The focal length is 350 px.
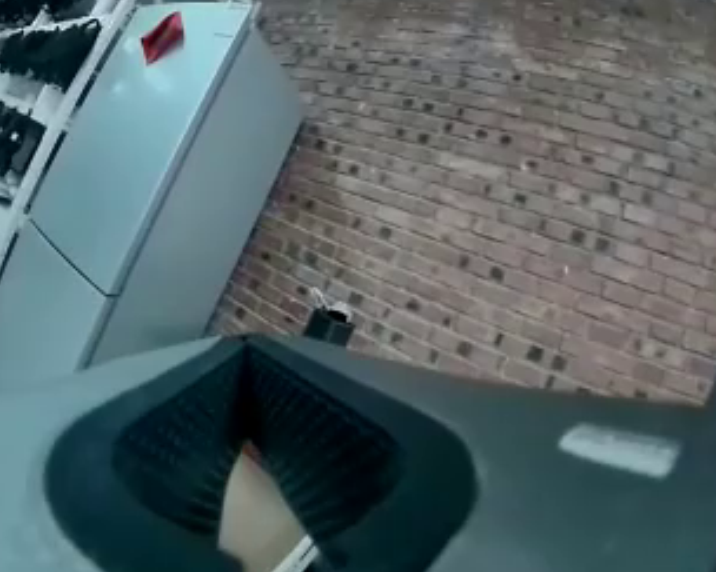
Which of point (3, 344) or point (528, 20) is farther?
point (528, 20)

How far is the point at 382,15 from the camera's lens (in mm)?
1256

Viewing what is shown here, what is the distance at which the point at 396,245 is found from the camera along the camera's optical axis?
3.965 ft

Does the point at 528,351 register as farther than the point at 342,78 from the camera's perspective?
No

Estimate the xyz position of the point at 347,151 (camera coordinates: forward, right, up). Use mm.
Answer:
(1263, -22, 484)

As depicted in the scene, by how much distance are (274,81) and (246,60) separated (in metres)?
0.174

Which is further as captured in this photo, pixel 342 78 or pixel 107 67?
pixel 342 78

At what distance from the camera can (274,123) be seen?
106.8cm

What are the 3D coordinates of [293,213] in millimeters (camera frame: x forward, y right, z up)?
(1297, -232, 264)

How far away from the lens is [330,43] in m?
1.305

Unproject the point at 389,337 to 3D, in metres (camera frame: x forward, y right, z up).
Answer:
(1.196, 0.100, -0.162)

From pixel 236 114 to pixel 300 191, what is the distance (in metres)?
0.462

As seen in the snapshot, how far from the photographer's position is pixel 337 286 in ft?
4.087

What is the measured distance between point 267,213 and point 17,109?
119.1 centimetres

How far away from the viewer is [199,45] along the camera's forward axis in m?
0.716

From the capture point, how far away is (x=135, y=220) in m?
0.726

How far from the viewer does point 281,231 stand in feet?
4.274

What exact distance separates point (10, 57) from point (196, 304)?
1.580m

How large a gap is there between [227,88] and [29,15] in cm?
189.6

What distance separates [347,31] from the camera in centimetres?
128.7

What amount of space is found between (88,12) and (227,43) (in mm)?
1104
